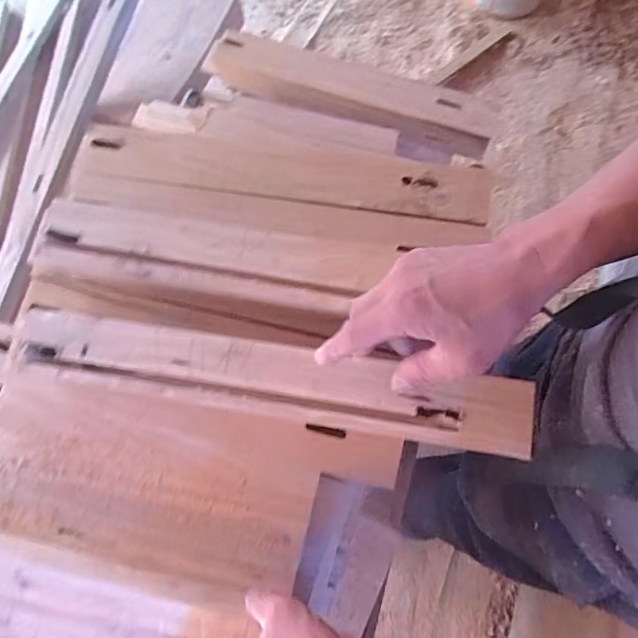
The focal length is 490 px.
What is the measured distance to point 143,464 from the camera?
489mm

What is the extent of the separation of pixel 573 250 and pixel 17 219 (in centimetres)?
106.2

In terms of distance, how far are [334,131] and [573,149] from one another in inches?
51.46

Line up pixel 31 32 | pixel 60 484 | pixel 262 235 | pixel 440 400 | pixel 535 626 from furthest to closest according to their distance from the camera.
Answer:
pixel 31 32 → pixel 535 626 → pixel 60 484 → pixel 262 235 → pixel 440 400

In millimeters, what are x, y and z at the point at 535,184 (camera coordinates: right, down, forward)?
(707, -437, 1596)

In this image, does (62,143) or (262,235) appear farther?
(62,143)

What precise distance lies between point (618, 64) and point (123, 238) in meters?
2.02

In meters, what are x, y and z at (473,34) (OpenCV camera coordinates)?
(0.564, -1.037, 1.785)

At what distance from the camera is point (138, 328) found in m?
0.42

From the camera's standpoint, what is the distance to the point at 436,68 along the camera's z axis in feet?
5.78

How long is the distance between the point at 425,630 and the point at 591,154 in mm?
1536

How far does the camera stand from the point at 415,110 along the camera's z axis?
0.69 m

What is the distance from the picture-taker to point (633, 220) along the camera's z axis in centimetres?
30.7

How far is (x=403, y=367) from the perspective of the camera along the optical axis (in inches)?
13.65

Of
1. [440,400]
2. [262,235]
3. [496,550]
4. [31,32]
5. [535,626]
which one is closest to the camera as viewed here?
[440,400]

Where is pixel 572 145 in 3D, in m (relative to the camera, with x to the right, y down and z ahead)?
(0.864, -0.593, 1.669)

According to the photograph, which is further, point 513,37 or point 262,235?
point 513,37

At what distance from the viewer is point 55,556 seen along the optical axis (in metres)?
0.46

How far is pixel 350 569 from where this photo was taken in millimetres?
514

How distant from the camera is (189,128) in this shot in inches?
27.83

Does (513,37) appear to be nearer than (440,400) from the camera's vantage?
No

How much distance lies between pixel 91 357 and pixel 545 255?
0.36 metres

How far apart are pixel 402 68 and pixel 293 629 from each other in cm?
188.5
